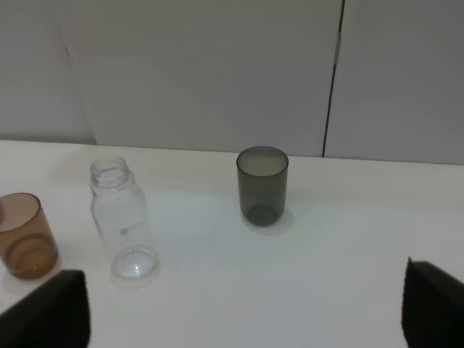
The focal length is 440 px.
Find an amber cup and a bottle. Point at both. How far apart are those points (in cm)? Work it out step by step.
Amber cup: at (27, 246), depth ~ 50.8 cm
Bottle: at (119, 213), depth ~ 49.0 cm
Difference in the image plane ~ 11.6 cm
Depth difference = 50.8 - 49.0 = 1.8 cm
Straight-line distance = sqrt(difference in the image plane**2 + depth difference**2) = sqrt(11.6**2 + 1.8**2) = 11.7 cm
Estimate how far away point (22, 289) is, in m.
0.543
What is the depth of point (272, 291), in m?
0.513
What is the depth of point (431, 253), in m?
0.536
